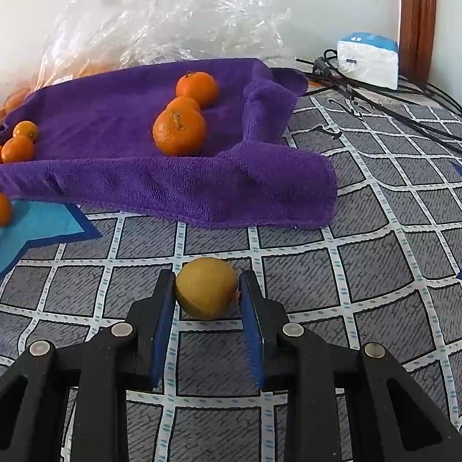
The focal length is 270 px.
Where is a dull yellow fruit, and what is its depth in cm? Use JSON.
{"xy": [205, 283], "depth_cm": 10.7}
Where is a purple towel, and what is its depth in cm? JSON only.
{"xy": [77, 125], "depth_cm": 28.6}
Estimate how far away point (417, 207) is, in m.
0.144
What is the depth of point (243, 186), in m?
0.149
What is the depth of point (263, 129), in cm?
17.8
